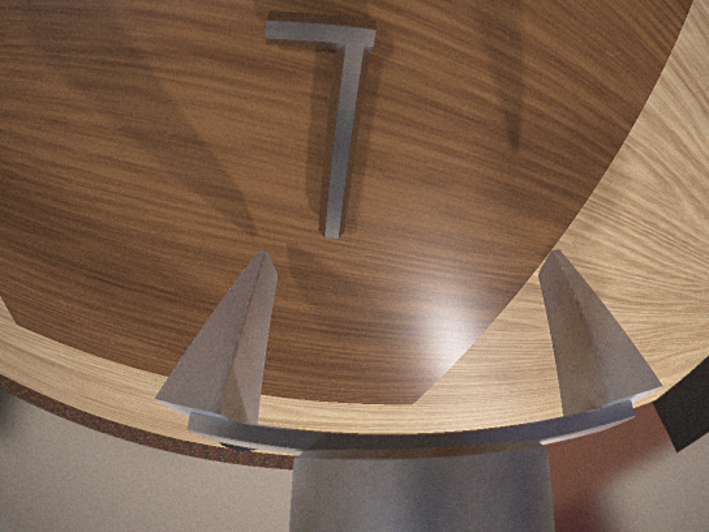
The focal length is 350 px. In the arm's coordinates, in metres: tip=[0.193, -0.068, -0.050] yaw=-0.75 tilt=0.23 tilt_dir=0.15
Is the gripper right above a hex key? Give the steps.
Hex key: pixel (343, 97)
Going straight down, the gripper lands at: (404, 236)
Gap right in the image ≈ -0.021 m
Gap up in the image ≈ 0.059 m
Image right, in the arm's axes = (cos(yaw), sin(yaw)) = (cos(-0.75), sin(-0.75)) = (0.732, -0.682)
Image up, in the arm's axes = (-sin(yaw), cos(yaw)) = (0.682, 0.732)
Move = gap right × image right + gap up × image up = -0.021 × (0.732, -0.682) + 0.059 × (0.682, 0.732) = (0.025, 0.058) m
Target = tip + move = (0.193, -0.068) + (0.025, 0.058) = (0.218, -0.010) m
Length of the move = √(0.025² + 0.058²) = 0.063 m
Lined up (within 0.02 m)? 0.063 ≥ 0.02, so no
